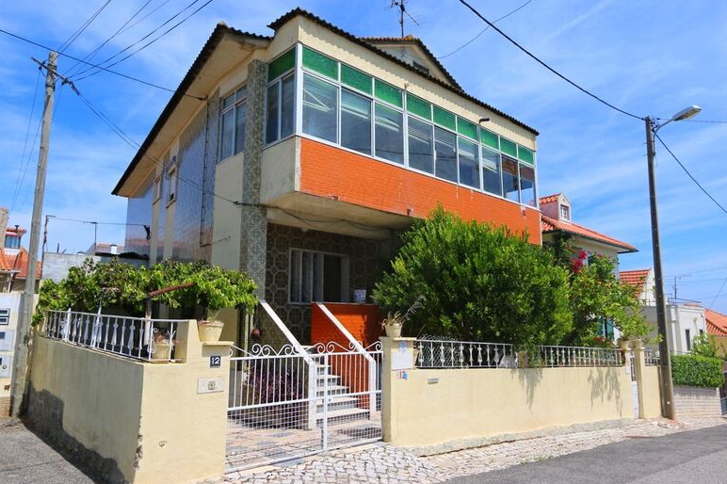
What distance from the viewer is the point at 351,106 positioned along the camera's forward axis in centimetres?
1117

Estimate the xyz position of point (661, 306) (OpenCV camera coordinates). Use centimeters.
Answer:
(865, 187, 1528)

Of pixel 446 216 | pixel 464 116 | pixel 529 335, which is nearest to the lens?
pixel 529 335

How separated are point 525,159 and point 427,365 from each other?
1010 cm

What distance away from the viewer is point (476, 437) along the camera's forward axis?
897 centimetres

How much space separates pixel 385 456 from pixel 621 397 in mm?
8826

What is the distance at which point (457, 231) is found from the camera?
10778 millimetres

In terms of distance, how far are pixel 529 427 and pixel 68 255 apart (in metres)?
14.8

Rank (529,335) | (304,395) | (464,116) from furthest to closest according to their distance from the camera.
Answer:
(464,116) > (529,335) > (304,395)

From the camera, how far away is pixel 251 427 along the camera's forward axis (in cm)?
772

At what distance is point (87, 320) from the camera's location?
7962 mm

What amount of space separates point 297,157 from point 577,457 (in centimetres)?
714

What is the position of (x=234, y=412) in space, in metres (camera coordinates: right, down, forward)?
(-1.75, 2.32, 7.17)

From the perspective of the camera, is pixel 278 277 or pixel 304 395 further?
pixel 278 277

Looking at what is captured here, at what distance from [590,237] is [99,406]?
1964cm

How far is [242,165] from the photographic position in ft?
36.3

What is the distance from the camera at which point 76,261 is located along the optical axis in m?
17.1

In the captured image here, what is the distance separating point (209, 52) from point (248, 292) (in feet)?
17.8

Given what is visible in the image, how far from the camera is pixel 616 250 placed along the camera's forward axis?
2418 centimetres

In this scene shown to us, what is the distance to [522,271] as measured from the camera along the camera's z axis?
32.4 ft

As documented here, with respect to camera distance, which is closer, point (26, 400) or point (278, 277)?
point (26, 400)

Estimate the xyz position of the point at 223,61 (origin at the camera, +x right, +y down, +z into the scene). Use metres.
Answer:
(-3.12, -4.02, 11.74)

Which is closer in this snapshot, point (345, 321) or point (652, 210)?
point (345, 321)
